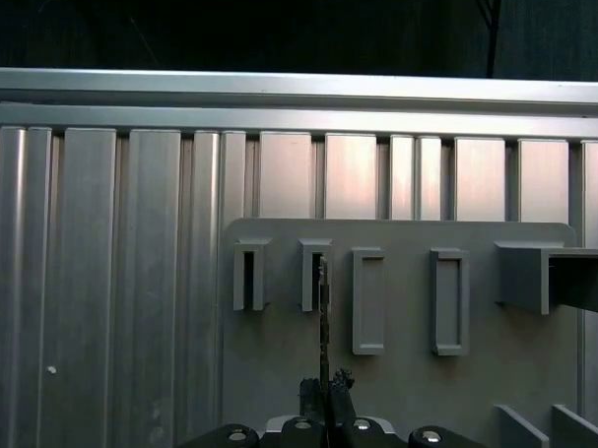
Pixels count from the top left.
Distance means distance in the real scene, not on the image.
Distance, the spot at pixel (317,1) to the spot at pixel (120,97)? 1.000 m
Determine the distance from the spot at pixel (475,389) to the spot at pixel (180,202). 0.205 m
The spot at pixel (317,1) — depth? 1.066 m
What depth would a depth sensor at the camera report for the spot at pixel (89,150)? 0.232 m
